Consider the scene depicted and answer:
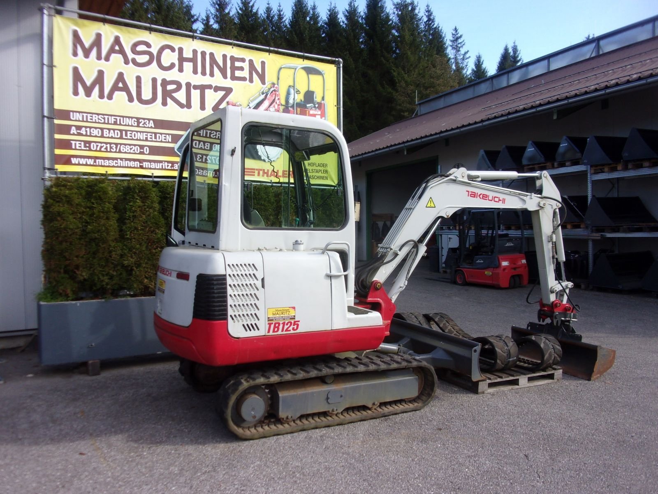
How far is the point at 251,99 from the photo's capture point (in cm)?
857

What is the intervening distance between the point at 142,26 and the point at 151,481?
21.4 ft

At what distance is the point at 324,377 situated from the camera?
456 centimetres

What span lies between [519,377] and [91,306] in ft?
15.9

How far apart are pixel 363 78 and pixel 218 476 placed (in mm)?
37707

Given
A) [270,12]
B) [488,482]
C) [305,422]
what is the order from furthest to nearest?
[270,12] > [305,422] > [488,482]

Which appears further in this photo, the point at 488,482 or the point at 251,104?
the point at 251,104

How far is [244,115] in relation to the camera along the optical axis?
13.8 feet

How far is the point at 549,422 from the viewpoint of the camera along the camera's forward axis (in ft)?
15.4

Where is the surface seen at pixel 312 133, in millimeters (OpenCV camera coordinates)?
(-144, -977, 4570)

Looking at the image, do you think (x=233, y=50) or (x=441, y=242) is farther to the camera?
(x=441, y=242)

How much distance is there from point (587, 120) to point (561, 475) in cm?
1251

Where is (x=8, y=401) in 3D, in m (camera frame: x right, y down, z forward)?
(-3.19, 1.54, 5.29)

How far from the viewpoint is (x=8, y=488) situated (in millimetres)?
3621

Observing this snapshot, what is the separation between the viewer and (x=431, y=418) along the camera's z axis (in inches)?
188

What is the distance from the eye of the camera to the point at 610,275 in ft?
38.9

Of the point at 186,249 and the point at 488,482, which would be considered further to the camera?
the point at 186,249

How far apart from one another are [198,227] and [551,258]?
161 inches

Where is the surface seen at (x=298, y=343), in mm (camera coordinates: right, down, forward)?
(-244, 768, 4223)

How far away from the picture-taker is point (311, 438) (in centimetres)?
437

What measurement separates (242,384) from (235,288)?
77cm

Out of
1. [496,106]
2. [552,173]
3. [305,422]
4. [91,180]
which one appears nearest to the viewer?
[305,422]

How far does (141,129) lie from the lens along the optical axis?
772 cm
